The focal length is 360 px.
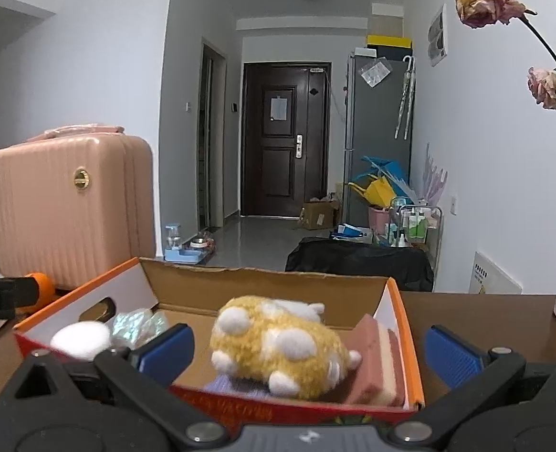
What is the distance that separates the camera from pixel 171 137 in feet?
9.426

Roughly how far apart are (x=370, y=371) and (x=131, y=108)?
2907 mm

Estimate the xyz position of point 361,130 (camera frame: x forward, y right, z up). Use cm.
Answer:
(282.9, 67.7, 80.3)

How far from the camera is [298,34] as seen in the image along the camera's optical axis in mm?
4271

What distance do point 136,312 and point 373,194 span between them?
2.401 m

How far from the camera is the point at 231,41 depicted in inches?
159.15

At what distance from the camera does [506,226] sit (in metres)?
1.069

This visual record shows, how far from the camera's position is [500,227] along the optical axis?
3.650 feet

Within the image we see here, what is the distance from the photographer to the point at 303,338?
20.7cm

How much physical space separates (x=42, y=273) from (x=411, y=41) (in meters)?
3.200

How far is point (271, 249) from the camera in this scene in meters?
3.537

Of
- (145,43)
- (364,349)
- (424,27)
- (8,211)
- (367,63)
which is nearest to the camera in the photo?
(364,349)

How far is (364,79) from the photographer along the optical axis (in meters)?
2.732

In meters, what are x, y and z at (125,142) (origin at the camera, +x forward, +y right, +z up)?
(0.474, -0.222, 0.122)

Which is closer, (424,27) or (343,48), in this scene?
(424,27)

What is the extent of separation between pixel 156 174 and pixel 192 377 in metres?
2.603

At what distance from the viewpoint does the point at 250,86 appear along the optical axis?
181.28 inches

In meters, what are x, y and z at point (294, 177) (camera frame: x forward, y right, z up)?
(4.766, 0.213, 0.655)

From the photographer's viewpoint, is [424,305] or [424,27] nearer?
[424,305]

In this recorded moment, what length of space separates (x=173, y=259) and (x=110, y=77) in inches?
65.22

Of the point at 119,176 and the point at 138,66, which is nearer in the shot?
the point at 119,176

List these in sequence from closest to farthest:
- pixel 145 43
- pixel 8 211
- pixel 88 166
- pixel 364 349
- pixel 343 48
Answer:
pixel 364 349
pixel 88 166
pixel 8 211
pixel 145 43
pixel 343 48

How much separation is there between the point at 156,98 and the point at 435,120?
80.92 inches
